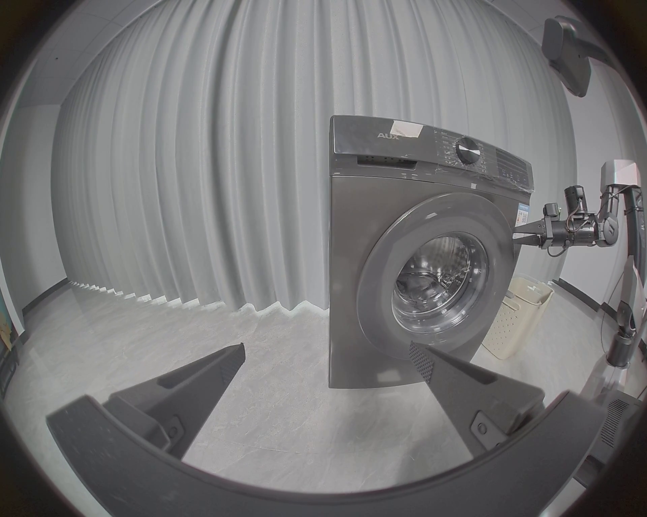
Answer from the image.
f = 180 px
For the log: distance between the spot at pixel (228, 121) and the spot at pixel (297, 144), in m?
0.38 metres
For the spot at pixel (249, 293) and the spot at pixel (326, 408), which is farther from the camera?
the spot at pixel (249, 293)
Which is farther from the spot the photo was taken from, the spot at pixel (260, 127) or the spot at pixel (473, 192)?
the spot at pixel (260, 127)
